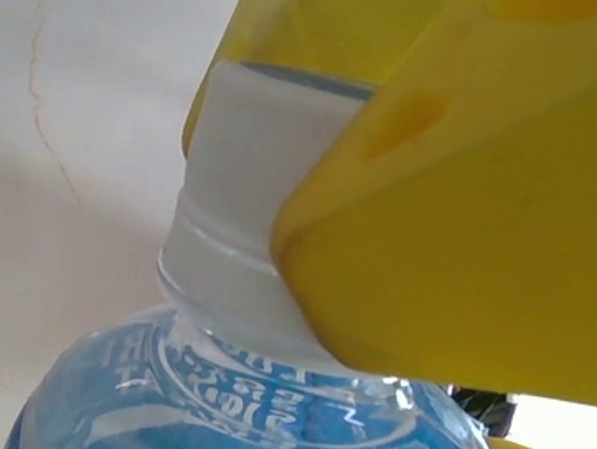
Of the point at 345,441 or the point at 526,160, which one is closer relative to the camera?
the point at 526,160

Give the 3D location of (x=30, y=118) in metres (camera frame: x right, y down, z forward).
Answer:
(-0.175, -0.070, 0.409)

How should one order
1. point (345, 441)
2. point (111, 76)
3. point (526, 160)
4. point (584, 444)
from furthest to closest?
point (584, 444) → point (111, 76) → point (345, 441) → point (526, 160)

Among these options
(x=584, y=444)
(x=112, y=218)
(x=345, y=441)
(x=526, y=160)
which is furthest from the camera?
(x=584, y=444)

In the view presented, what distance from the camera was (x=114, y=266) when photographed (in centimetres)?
39.6

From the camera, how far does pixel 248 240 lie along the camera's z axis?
0.07 m

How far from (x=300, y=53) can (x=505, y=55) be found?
0.136ft

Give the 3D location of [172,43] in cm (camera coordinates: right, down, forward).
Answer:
(-10.0, -14.2, 50.6)

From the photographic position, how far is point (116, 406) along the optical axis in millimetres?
73

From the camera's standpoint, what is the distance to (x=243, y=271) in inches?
2.82

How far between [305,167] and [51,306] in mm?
333

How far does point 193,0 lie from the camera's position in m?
0.54

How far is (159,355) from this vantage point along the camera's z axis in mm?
78

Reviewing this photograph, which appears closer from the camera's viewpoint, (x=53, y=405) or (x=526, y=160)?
(x=526, y=160)

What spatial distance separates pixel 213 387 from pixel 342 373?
0.01 metres

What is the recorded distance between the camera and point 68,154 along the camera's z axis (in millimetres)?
412

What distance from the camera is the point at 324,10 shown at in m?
0.08

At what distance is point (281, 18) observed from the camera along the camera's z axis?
84 millimetres

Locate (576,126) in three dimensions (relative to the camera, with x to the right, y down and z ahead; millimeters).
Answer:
(17, -6, 41)

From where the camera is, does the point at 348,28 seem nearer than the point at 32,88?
Yes

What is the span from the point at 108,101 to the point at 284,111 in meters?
0.41

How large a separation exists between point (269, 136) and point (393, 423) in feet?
0.12
